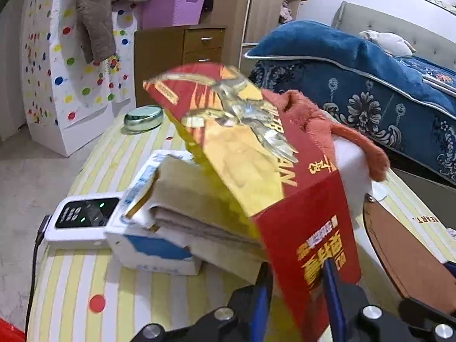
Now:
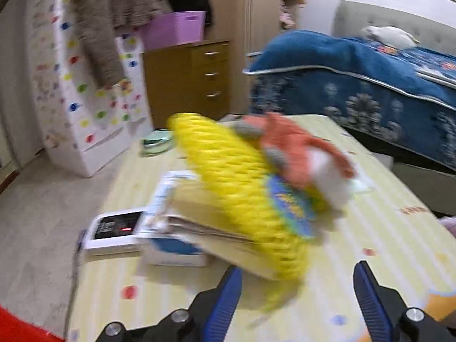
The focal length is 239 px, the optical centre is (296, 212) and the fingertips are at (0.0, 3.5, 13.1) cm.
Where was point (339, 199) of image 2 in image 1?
[360, 203]
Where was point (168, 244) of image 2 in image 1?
[147, 244]
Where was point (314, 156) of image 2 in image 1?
[339, 147]
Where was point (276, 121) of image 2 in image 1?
[297, 102]
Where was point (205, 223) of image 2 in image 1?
[202, 218]
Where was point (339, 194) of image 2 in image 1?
[361, 196]
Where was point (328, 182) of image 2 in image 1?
[353, 180]
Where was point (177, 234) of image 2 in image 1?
[161, 232]
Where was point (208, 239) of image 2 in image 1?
[203, 240]
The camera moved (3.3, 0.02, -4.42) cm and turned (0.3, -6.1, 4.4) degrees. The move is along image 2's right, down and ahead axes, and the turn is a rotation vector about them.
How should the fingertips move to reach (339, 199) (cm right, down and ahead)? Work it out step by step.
Same point in image 1: (360, 203)
Lens distortion: small
Corrected for the turn = (360, 203) rotated by (-0.3, 6.1, -4.4) degrees = (387, 198)
Disparity in x = 387 - 339 = 48 px
Pixels from centre = 387 - 296 = 91 px
Depth = (focal length * move right - pixels from centre * move ahead) / disparity = (239 * 3.3 - 91 * (-4.42)) / 48 = (788.7 - (-402.22)) / 48 = 1190.92 / 48 = 24.8 cm
Right of the camera = (x - centre x) * depth / focal length = (339 - 296) * 24.8 / 239 = 4.5 cm
Down from the camera = (y - centre y) * depth / focal length = (199 - 212) * 24.8 / 239 = -1.3 cm
Offset = (right, down, depth) - fingertips = (4.5, -1.3, 24.8) - (0.0, 3.5, 13.1) = (4.5, -4.8, 11.7) cm
Between the fingers? no
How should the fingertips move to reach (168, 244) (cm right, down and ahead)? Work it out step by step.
Same point in image 1: (147, 244)
Lens distortion: large, but it mostly cancels out here
Corrected for the turn = (147, 244) rotated by (-0.3, 6.1, -4.4) degrees = (183, 253)
Disparity in x = 183 - 168 = 15 px
Pixels from centre = 183 - 296 = -113 px
Depth = (focal length * move right - pixels from centre * move ahead) / disparity = (239 * 3.3 - (-113) * (-4.42)) / 15 = (788.7 - 499.46) / 15 = 289.24 / 15 = 19.3 cm
Right of the camera: about -11.7 cm
Down from the camera: about 2.9 cm
Offset = (right, down, depth) - fingertips = (-11.7, 2.9, 19.3) - (0.0, 3.5, 13.1) = (-11.7, -0.6, 6.2) cm
Between the fingers? no
